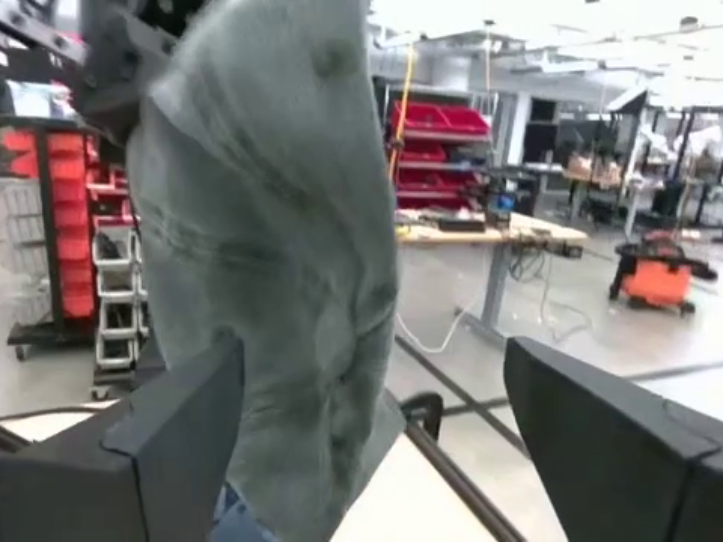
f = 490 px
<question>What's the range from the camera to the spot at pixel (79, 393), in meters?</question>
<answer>2.147 m</answer>
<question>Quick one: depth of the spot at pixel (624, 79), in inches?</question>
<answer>232.8 in</answer>
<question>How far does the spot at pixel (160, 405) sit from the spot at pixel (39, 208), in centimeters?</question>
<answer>285.6 cm</answer>
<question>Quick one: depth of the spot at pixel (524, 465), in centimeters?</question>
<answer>214.2 cm</answer>
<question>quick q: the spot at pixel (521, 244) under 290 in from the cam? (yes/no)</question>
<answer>yes</answer>
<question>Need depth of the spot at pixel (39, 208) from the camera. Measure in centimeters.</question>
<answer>237.7 cm</answer>
